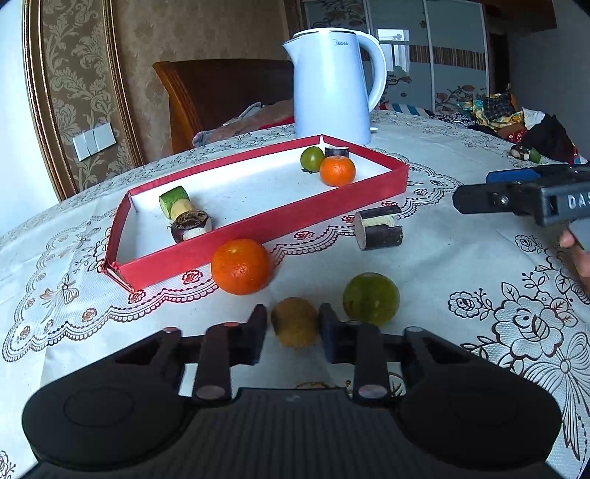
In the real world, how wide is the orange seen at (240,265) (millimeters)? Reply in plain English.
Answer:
I'd put it at 43 mm.
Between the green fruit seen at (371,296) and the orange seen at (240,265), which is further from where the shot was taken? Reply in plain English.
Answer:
It would be the orange.
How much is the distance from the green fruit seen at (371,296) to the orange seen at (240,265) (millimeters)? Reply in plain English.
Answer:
Straight line: 89 mm.
